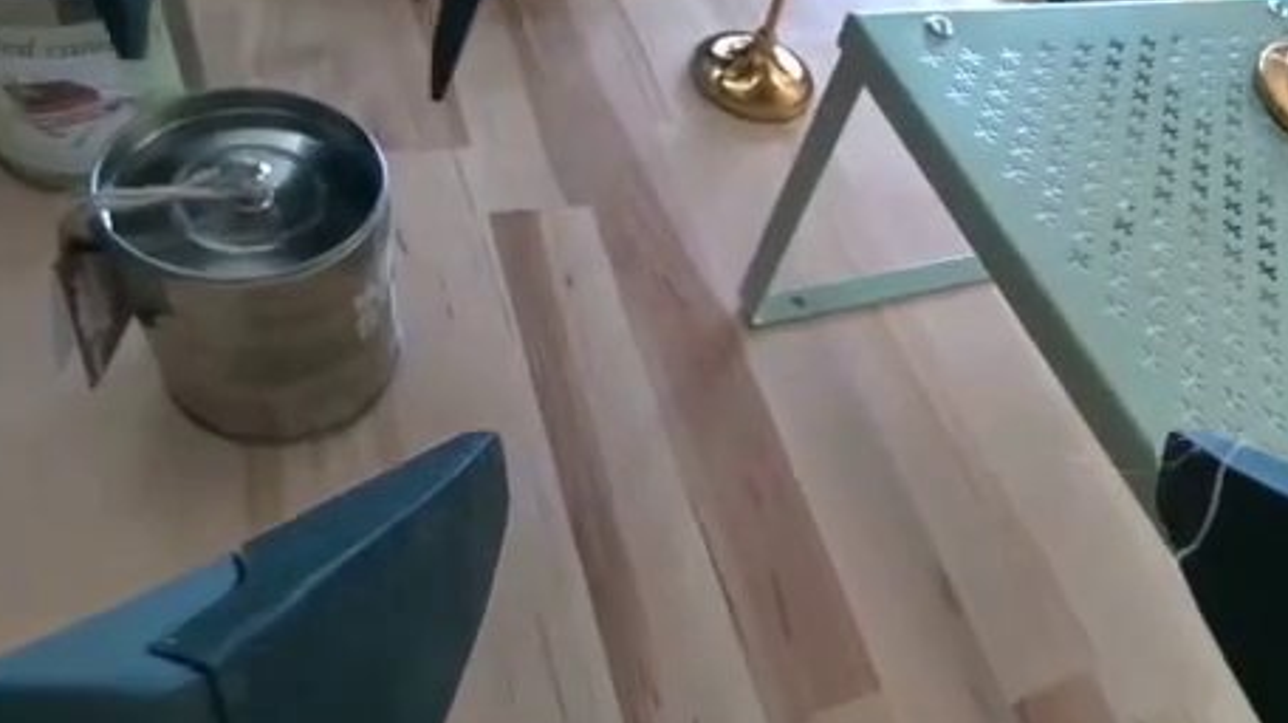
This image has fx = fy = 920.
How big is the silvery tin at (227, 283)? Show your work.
Real size ≈ 11.2 cm
Opposite edges: (217, 88), (236, 438)
Apparent size = √((236 − 217)² + (438 − 88)²) = 351 px
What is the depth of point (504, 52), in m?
0.453
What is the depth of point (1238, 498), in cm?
9.2
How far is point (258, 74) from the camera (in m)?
0.401
